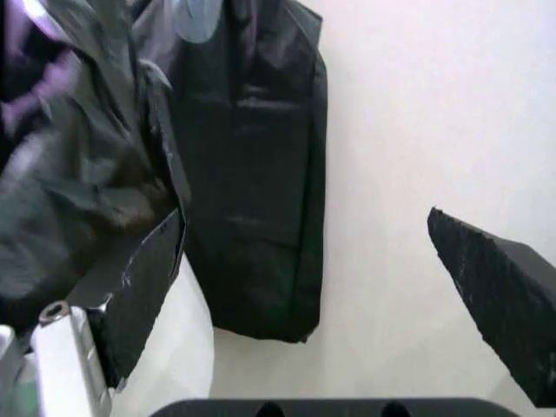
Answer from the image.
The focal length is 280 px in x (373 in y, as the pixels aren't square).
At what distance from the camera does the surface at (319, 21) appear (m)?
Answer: 0.300
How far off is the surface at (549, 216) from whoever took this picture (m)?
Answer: 0.339
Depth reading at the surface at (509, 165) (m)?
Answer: 0.336
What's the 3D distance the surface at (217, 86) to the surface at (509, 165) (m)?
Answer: 0.359
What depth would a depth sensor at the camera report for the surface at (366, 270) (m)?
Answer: 0.390
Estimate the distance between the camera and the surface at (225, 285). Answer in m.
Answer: 0.381
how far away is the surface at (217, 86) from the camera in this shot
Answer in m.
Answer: 0.339
